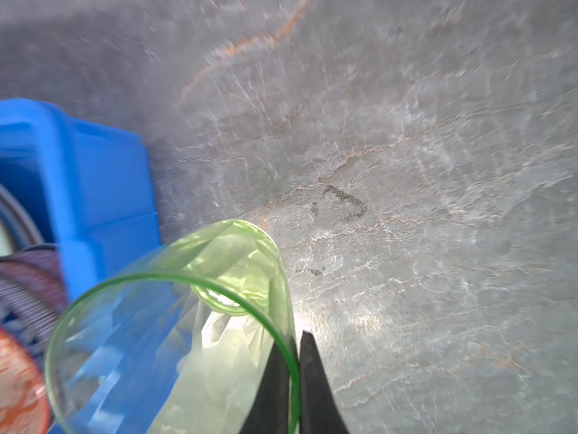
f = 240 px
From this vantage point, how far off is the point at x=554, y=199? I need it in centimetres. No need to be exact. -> The depth is 20 centimetres.
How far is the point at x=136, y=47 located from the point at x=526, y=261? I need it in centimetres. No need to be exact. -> About 39 centimetres.
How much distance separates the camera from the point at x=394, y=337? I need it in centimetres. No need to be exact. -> Close to 24 centimetres.
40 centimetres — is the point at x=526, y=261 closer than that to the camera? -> yes
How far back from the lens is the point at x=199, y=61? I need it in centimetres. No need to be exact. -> I'd say 21 centimetres.
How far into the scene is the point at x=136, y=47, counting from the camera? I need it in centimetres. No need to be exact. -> 22 centimetres.
